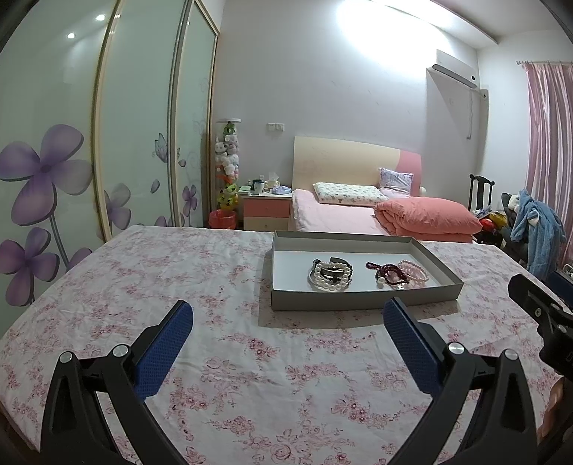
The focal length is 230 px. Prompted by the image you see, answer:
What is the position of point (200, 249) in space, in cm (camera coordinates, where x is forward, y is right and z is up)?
(45.1, -17.8, -3.6)

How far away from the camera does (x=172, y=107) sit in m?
1.29

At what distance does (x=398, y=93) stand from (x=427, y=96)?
44.1 cm

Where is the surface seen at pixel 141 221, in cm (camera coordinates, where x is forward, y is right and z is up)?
(115.1, -84.3, 6.5)

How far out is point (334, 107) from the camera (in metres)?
2.13

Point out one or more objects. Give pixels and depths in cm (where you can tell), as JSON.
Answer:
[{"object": "white pearl bracelet", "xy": [328, 280]}, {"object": "pink bead bracelet", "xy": [414, 271]}, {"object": "dark red bead string", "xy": [388, 273]}, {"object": "nightstand", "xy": [267, 211], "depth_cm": 215.8}, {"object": "pink quilt", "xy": [427, 217], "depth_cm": 124.0}, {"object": "shallow grey box", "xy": [364, 297], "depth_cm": 29.4}]

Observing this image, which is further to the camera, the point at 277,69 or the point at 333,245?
the point at 277,69

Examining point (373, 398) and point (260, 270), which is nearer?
point (373, 398)

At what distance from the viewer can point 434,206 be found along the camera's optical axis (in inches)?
51.34

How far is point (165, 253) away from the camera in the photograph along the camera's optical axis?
42.4cm

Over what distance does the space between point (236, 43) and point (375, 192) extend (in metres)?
2.20

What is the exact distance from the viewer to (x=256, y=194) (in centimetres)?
213.0

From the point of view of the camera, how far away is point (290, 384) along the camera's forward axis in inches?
7.57

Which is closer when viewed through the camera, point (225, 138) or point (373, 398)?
point (373, 398)

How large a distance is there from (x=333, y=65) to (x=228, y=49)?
1155mm

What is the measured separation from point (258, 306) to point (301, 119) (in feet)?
7.44

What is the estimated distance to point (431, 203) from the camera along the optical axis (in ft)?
4.43

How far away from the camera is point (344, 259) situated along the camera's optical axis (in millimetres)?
449
